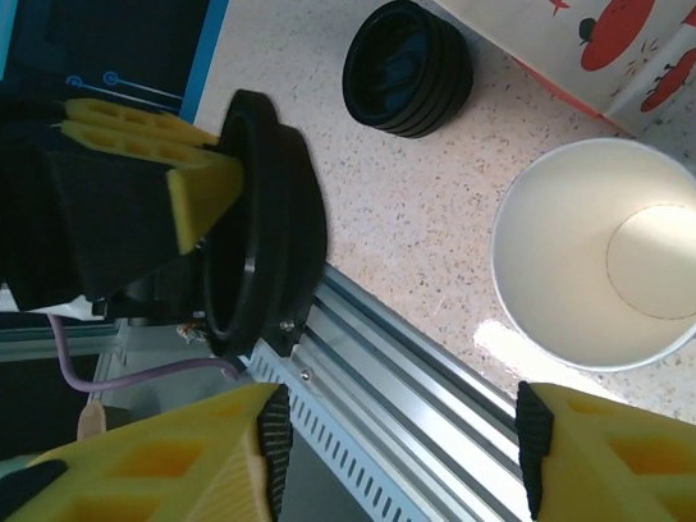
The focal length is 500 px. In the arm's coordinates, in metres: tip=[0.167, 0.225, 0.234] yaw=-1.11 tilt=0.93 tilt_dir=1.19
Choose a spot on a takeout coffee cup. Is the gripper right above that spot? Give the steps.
Takeout coffee cup: pixel (610, 247)
Spot straight below the gripper: (622, 357)
Error right in the picture ≈ -0.035 m
Error up in the picture ≈ 0.053 m
Picture right, in the arm's axes = (cos(yaw), sin(yaw)) = (cos(-1.11), sin(-1.11)) = (0.445, -0.896)
Picture up, in the arm's axes = (-sin(yaw), cos(yaw)) = (0.896, 0.445)
Move = error right * picture right + error up * picture up = -0.035 * (0.445, -0.896) + 0.053 * (0.896, 0.445) = (0.032, 0.055) m
Target = tip + move = (0.167, 0.225) + (0.032, 0.055) = (0.199, 0.280) m
Length of the move = sqrt(0.032^2 + 0.055^2) = 0.064 m
Lined up (within 0.02 m)? 0.064 >= 0.02, so no
